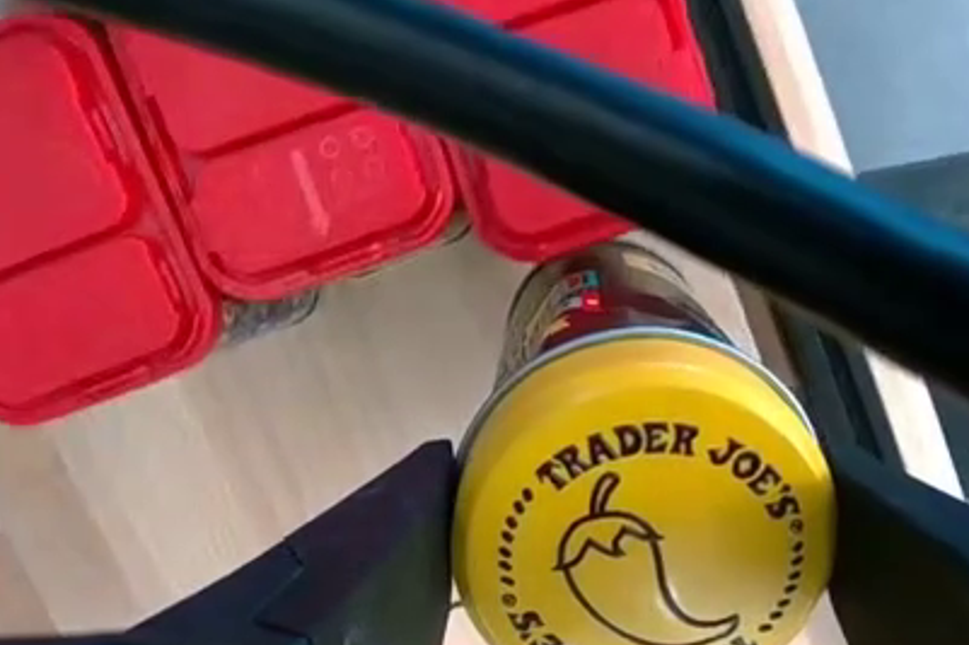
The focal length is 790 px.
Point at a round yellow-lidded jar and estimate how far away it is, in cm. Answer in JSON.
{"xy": [639, 537], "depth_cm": 9.3}
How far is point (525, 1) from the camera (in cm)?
13.4
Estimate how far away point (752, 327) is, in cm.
23.9
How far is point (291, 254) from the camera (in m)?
0.138
